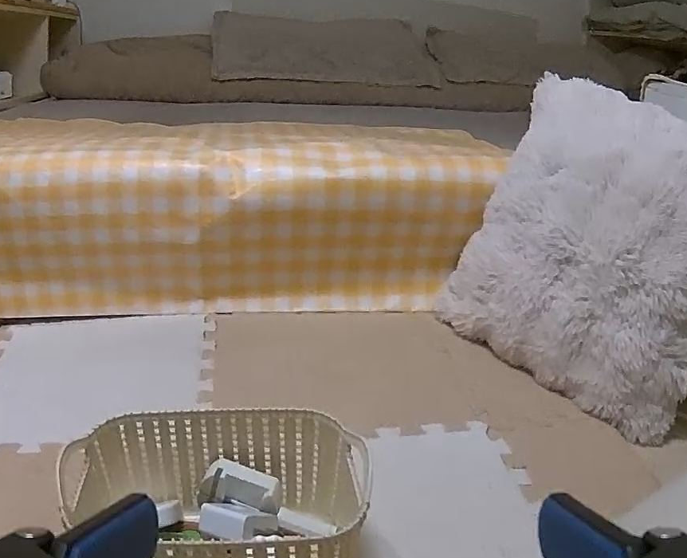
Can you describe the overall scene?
The view is of a room with a low bed or couch along the back, partly draped in a checked yellow and white cover, with brownish cushions on top. Interlocking beige and white mats cover the floor, where a cream basket holds several white items. A shaggy white cushion is propped up on one side.
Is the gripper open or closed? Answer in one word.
Open
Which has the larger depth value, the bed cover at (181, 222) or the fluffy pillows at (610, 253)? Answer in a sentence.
When the bed cover at (181, 222) and the fluffy pillows at (610, 253) are compared by camera distance, the farther is the bed cover.
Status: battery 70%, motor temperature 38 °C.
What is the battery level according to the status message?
The battery level is 70%.
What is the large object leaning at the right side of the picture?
A fluffy white pillow
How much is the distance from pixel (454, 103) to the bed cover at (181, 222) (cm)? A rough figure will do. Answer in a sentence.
The vector from pixel (454, 103) to the bed cover at (181, 222) has a length of 133 centimetres.
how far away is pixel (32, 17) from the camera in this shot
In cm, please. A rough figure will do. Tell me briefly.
The distance between the lens and pixel (32, 17) is 152 centimetres.
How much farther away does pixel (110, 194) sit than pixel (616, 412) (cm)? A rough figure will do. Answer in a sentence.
Pixel (110, 194) is farther from the camera than pixel (616, 412) by 12 centimetres.
